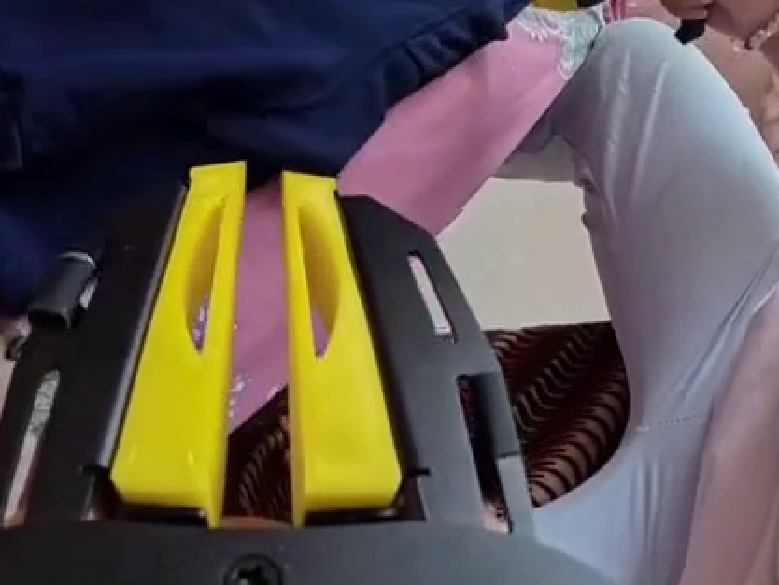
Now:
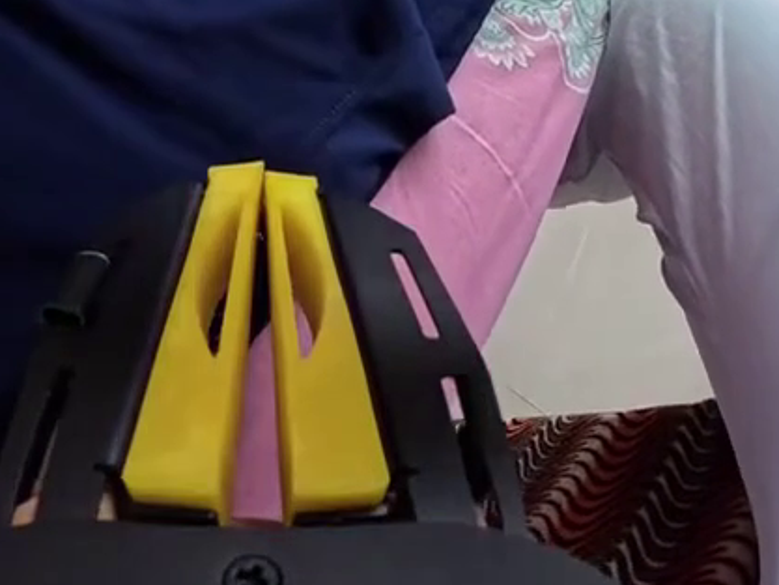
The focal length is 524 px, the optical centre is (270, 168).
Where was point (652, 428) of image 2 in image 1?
[550, 332]
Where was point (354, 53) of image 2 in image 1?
out of view
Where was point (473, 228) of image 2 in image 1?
[498, 109]
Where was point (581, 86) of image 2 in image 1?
[565, 75]
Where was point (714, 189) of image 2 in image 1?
[633, 159]
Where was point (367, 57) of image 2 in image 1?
out of view
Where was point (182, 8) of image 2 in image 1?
out of view
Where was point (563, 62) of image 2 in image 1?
[560, 53]
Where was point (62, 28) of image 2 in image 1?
out of view
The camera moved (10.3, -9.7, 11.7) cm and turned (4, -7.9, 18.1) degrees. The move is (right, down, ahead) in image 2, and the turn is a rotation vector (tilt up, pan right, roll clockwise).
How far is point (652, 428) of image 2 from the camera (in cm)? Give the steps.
Same point in image 1: (550, 332)
Lens distortion: too large to triangulate
Depth by eye ≈ 28.4 cm
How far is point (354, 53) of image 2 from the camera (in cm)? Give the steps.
Same point in image 1: out of view, so can't triangulate
Depth by eye ≈ 21.5 cm
